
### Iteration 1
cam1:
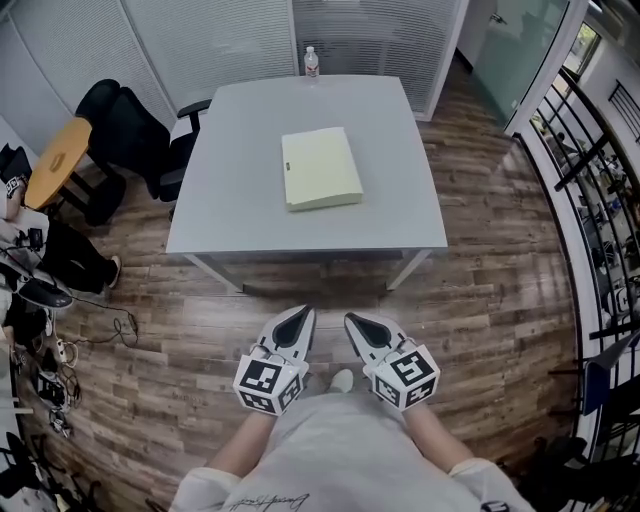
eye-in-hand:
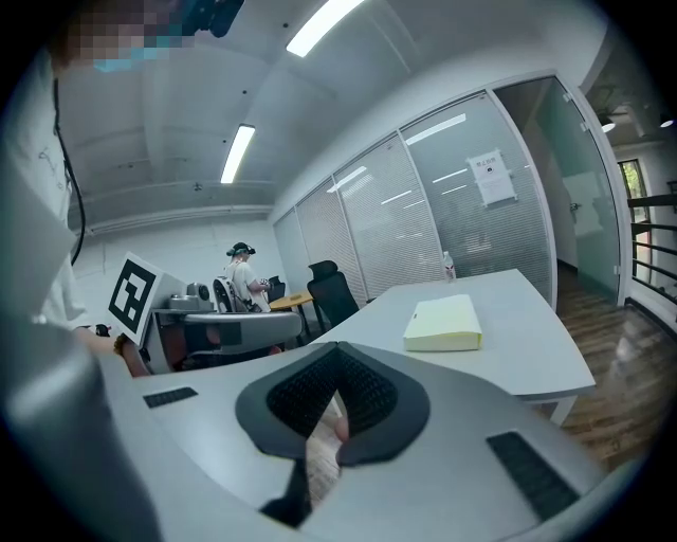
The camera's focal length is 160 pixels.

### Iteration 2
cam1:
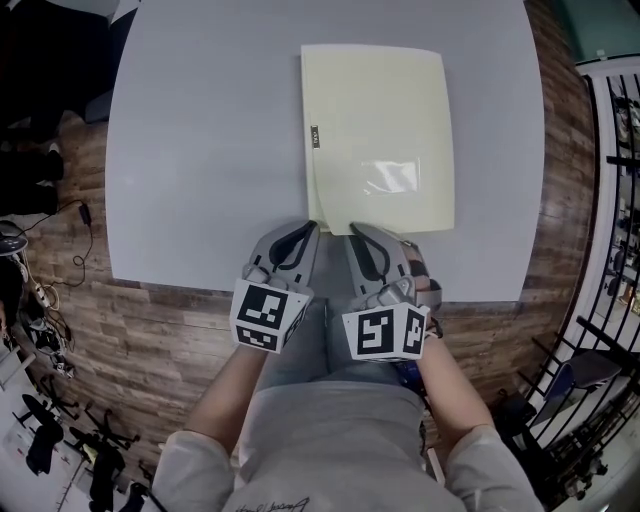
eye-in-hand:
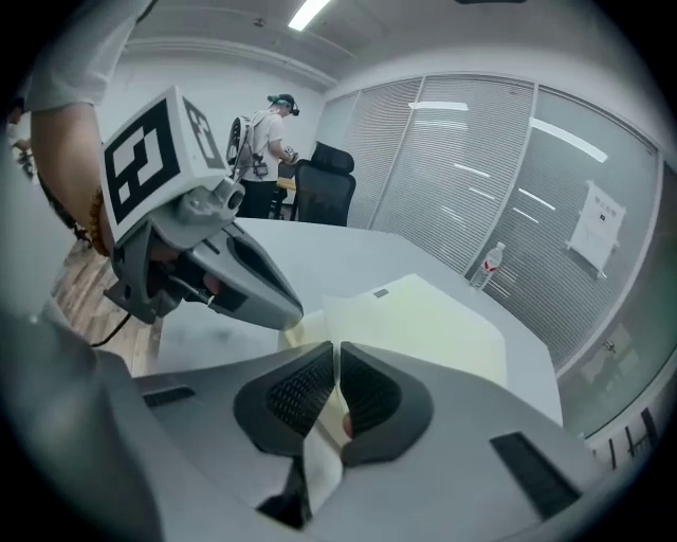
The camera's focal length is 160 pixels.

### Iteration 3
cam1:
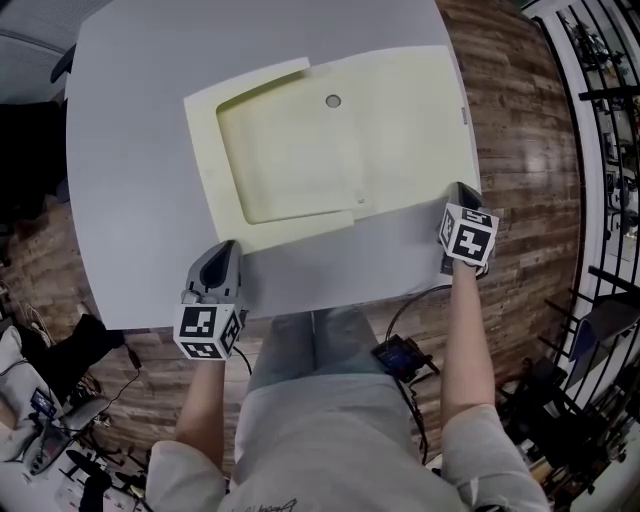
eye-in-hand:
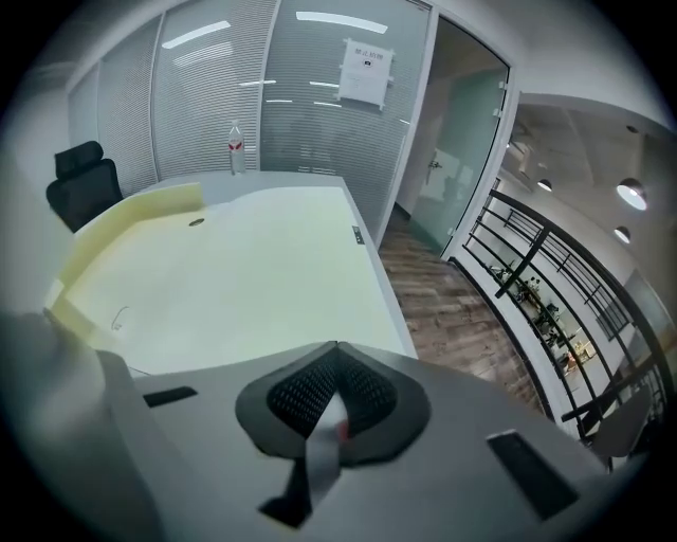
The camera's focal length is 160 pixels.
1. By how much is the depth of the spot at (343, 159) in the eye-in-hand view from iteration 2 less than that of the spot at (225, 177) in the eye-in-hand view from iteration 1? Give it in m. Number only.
0.96
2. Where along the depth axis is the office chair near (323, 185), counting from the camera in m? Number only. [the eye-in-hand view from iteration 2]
0.98
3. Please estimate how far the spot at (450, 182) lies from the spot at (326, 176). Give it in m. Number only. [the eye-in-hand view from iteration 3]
1.66
